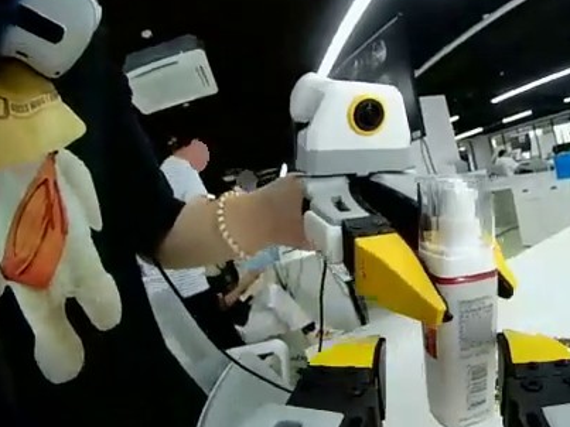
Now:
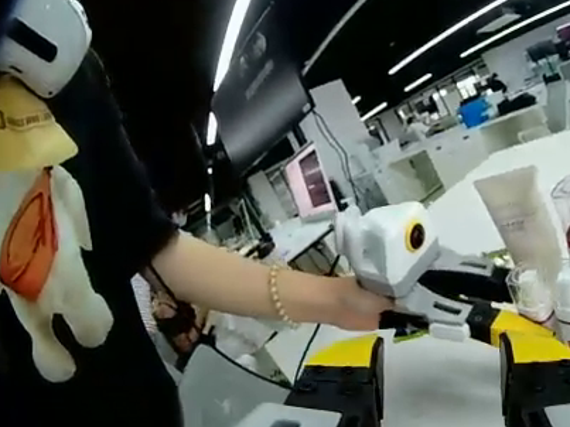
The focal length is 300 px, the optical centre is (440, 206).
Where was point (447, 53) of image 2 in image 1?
[551, 94]
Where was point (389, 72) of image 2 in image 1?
[492, 101]
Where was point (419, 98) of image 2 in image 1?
[514, 132]
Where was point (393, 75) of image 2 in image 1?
[496, 104]
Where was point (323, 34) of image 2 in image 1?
[436, 48]
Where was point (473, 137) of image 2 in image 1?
[561, 190]
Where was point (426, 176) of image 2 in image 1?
[505, 214]
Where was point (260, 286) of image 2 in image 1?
moved
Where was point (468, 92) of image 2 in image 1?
[563, 138]
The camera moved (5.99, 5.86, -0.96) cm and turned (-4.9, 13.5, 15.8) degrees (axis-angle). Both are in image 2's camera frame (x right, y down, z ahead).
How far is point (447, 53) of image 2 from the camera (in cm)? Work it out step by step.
Match in image 1: (551, 94)
Lens distortion: too large to triangulate
Estimated depth ≈ 517.1 cm
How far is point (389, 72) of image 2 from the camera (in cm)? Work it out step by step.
Match in image 1: (492, 101)
Lens distortion: too large to triangulate
Estimated depth ≈ 514.3 cm
